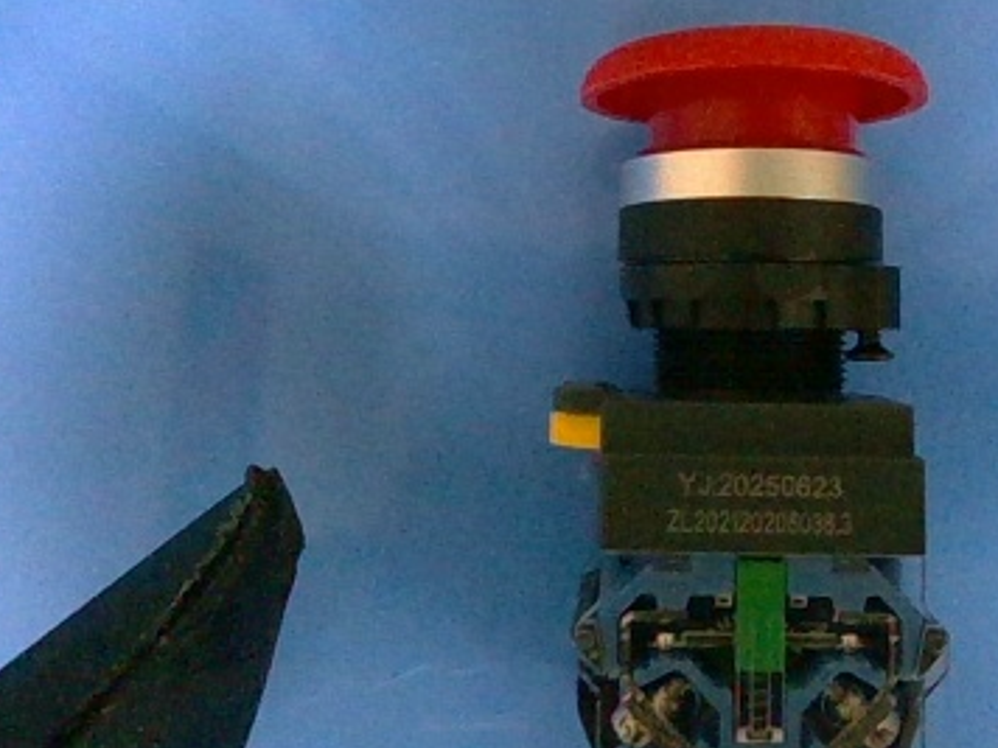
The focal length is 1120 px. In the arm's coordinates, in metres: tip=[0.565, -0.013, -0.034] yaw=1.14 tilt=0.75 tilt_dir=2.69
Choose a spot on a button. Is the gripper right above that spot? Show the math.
Button: at (758, 410)
Spot straight below the gripper: (722, 490)
Error right in the image ≈ 0.003 m
Error up in the image ≈ 0.008 m
Image right, in the arm's axes = (cos(yaw), sin(yaw)) = (cos(1.14), sin(1.14)) = (0.418, 0.909)
Image up, in the arm's axes = (-sin(yaw), cos(yaw)) = (-0.909, 0.418)
Move = error right × image right + error up × image up = 0.003 × (0.418, 0.909) + 0.008 × (-0.909, 0.418) = (-0.006, 0.006) m
Target = tip + move = (0.565, -0.013) + (-0.006, 0.006) = (0.559, -0.007) m
Length of the move = √((-0.006)² + 0.006²) = 0.008 m
Lined up (within 0.02 m)? 0.008 < 0.02, so yes
